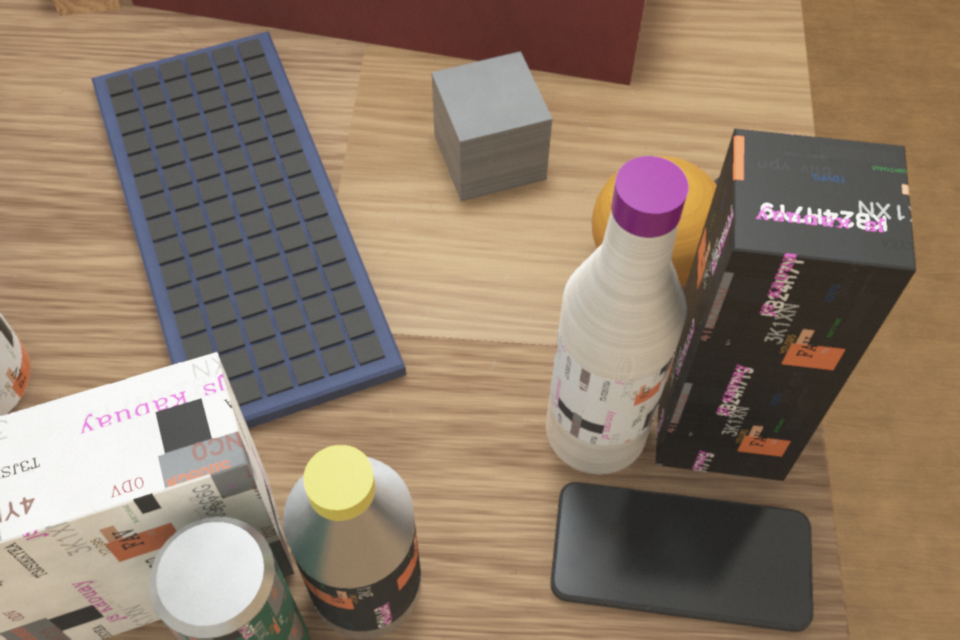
Can you see whether the spot at [497, 638] or the cube @ [491, 125] is farther from the camera? the cube @ [491, 125]
Can you see whether the box @ [783, 298] or the phone @ [683, 556] is farther from the camera? the phone
Can you see whether the spot at [710, 197] or the can @ [223, 585] is farther from the camera? the spot at [710, 197]
Can you see whether the spot at [180, 206] or the spot at [590, 342] is farther from the camera? the spot at [180, 206]
Can you see whether the spot at [381, 258] or the spot at [656, 10] is farther from the camera? the spot at [656, 10]
What's the straight distance from the phone @ [683, 556] over to the box @ [783, 298] in centimeters? 18.9 centimeters
how far away is the spot at [557, 613] from the camera in this shot
(in centimeters) 58.7 centimeters
How far does the cube @ [491, 125] sit from the can @ [223, 585] in centimeters? 34.6 centimeters
